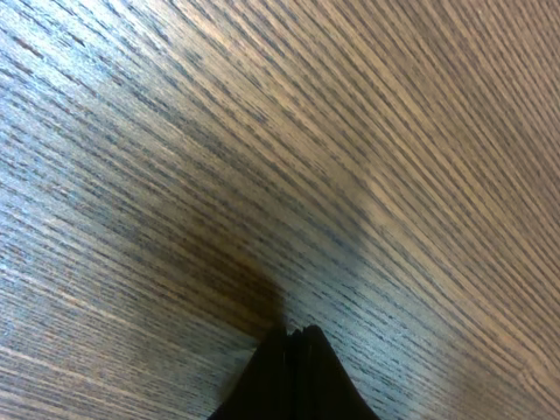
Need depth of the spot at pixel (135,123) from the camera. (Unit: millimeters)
81
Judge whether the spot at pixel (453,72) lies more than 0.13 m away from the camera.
no
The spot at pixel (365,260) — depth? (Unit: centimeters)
10.5
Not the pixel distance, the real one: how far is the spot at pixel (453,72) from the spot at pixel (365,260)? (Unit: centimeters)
5.6
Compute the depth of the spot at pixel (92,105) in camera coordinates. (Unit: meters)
0.078
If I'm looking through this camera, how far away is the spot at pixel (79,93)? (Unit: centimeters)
7.7
